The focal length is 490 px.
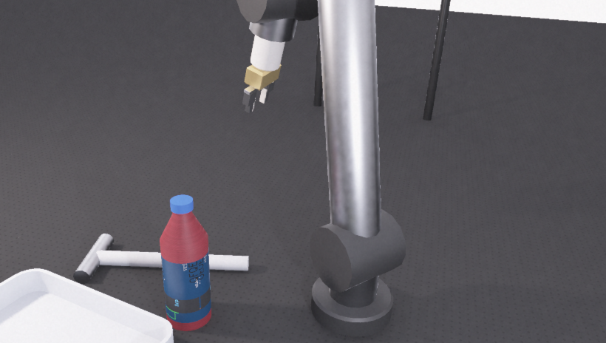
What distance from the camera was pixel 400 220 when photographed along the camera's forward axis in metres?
1.033

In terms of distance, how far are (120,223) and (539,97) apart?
169.7 cm

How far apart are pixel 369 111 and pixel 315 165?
63.1cm

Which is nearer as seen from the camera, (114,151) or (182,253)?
(182,253)

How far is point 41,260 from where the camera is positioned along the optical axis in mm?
854

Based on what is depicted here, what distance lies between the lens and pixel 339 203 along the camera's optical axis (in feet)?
2.225

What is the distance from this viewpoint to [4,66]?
2.033m

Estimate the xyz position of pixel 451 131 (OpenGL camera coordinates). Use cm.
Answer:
(47.0, 12.5, -155.0)

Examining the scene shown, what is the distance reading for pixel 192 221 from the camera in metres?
0.668

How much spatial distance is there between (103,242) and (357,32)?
1.886ft

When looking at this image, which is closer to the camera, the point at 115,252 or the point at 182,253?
the point at 182,253

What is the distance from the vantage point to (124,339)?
2.271 ft

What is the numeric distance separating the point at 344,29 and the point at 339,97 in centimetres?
8.3

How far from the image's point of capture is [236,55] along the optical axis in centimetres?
241.3

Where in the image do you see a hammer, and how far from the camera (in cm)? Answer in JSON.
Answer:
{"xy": [141, 259], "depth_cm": 83.6}

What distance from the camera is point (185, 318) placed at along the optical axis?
707 mm

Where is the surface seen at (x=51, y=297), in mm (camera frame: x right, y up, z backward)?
(-391, -196, -765)

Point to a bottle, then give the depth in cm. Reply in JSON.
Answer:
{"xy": [185, 267], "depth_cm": 67.0}

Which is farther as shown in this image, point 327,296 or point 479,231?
point 479,231
